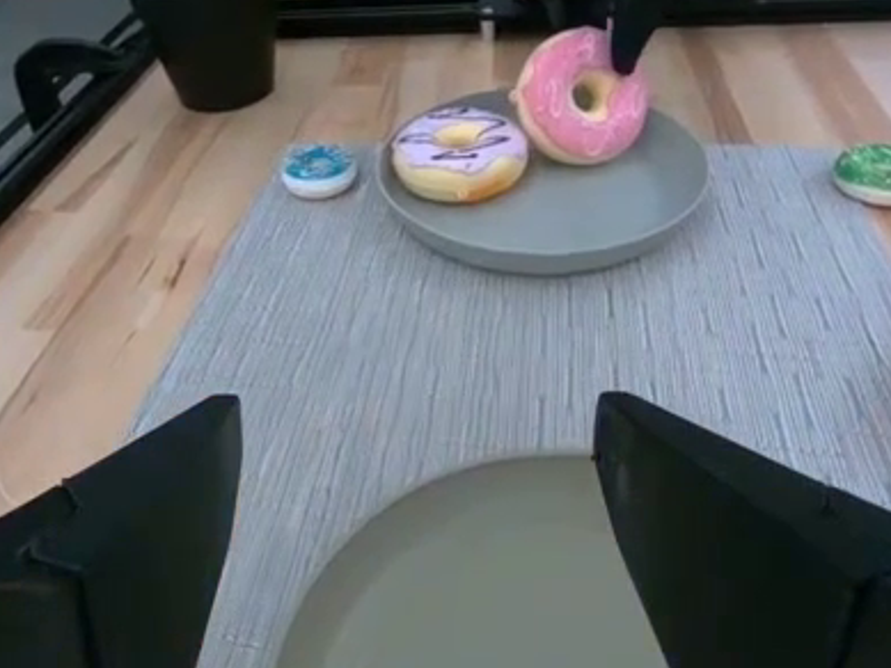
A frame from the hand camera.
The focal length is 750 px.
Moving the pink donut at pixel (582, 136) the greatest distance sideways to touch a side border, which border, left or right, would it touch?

left

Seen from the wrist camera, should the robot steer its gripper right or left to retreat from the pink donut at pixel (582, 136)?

left

